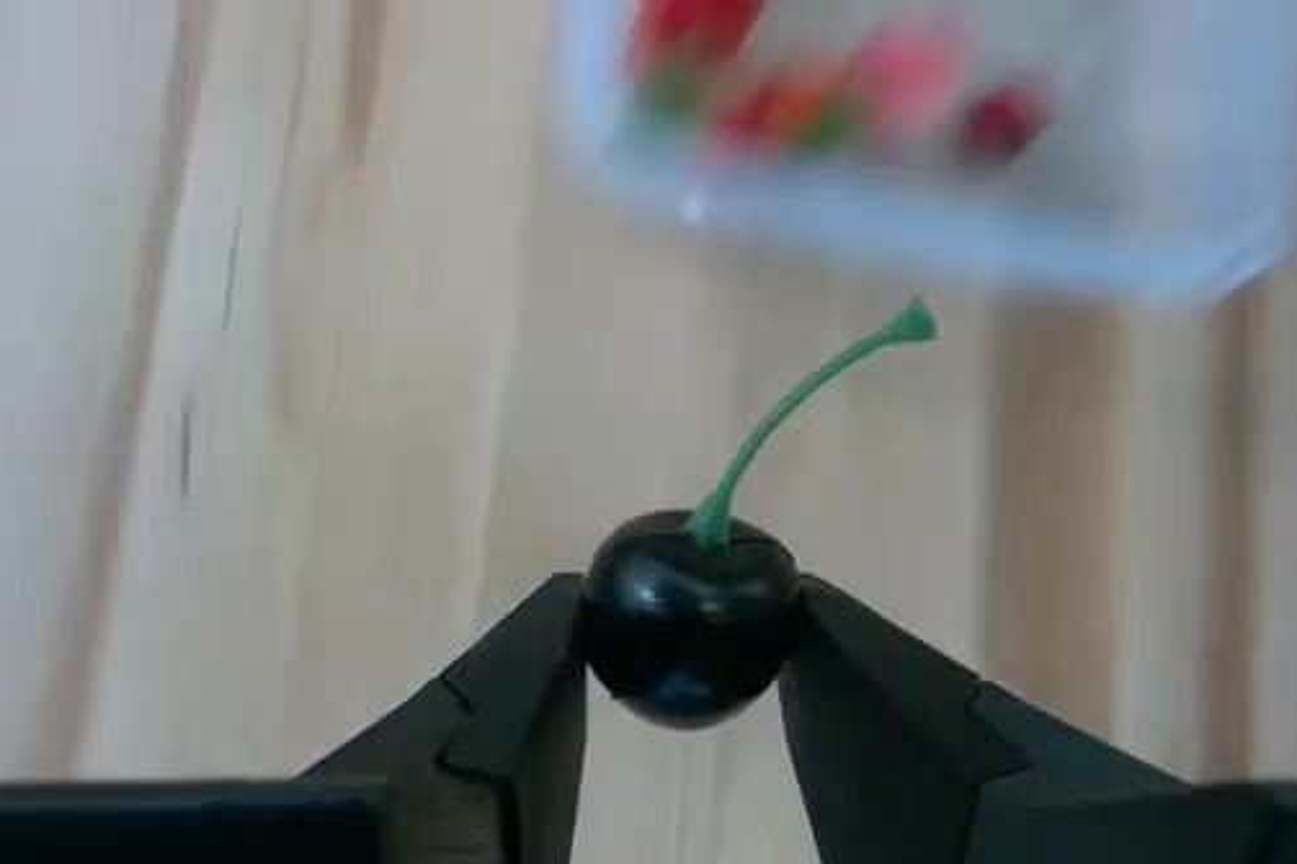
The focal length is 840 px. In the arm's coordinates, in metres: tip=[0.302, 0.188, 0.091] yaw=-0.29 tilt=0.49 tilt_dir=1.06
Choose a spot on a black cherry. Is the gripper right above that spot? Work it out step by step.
Black cherry: at (687, 615)
Where the gripper would land: (697, 618)
Offset right in the picture ≈ -0.005 m
Offset up in the picture ≈ 0.000 m
Picture right, in the arm's axes = (cos(yaw), sin(yaw)) = (cos(-0.29), sin(-0.29)) = (0.958, -0.286)
Picture up, in the arm's axes = (-sin(yaw), cos(yaw)) = (0.286, 0.958)
Move = offset right × picture right + offset up × picture up = -0.005 × (0.958, -0.286) + 0.000 × (0.286, 0.958) = (-0.005, 0.001) m
Goal = tip + move = (0.302, 0.188) + (-0.005, 0.001) = (0.297, 0.189) m
Distance to move = √((-0.005)² + 0.001²) = 0.005 m
Lined up (within 0.02 m)? 0.005 < 0.02, so yes
